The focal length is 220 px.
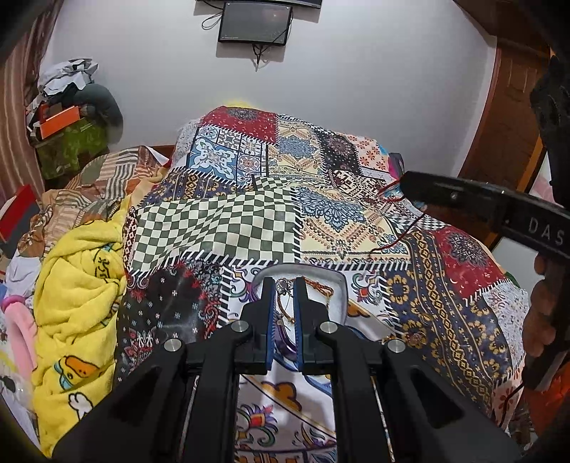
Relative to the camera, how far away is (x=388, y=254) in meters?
0.28

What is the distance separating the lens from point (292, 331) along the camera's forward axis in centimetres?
18.1

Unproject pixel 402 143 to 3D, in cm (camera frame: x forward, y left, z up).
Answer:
(150.7, -94.9, 70.3)

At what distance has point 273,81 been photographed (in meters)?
1.13

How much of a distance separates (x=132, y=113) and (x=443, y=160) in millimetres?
2633

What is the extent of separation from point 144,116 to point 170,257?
1.44 meters

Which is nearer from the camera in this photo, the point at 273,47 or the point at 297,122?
the point at 297,122

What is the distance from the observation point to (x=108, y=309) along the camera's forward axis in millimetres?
232

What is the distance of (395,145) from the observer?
152.1cm

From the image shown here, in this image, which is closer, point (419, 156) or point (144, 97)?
point (144, 97)

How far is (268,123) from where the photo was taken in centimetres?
66.6

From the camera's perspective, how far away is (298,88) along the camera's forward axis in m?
1.18

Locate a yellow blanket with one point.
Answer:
(78,285)

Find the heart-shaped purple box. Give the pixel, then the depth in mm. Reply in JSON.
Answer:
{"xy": [338, 285], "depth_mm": 223}

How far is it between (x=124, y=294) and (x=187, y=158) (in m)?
0.35

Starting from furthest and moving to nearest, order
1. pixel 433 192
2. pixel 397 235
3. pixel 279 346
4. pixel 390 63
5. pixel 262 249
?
pixel 390 63
pixel 397 235
pixel 262 249
pixel 279 346
pixel 433 192

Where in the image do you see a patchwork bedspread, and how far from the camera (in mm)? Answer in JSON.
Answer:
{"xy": [221, 228], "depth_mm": 255}

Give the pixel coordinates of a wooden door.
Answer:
[506,118]

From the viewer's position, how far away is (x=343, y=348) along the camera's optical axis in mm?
66

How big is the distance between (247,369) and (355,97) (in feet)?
5.21

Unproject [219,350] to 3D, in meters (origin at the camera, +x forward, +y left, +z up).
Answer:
(0.064, 0.023, -0.041)

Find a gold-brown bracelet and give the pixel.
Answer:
(319, 285)
